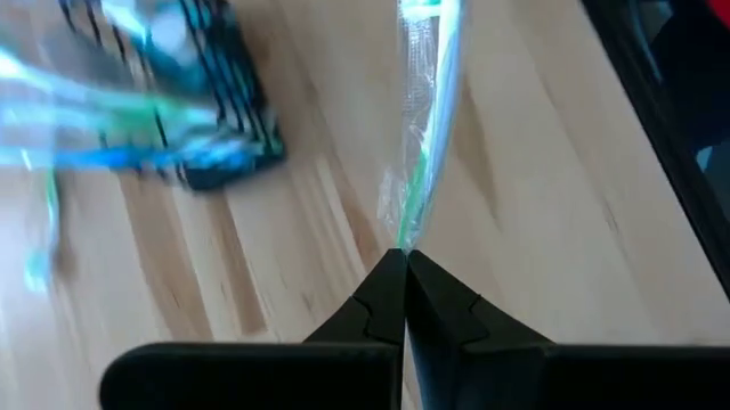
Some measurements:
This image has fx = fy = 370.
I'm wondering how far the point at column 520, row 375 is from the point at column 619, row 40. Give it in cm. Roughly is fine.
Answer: 33 cm
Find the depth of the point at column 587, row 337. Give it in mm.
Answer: 261 mm
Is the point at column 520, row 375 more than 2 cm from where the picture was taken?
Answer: Yes
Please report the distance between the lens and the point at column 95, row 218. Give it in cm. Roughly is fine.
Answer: 31 cm
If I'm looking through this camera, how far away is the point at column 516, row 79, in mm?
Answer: 286 mm
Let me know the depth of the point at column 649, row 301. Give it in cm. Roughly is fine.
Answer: 26 cm
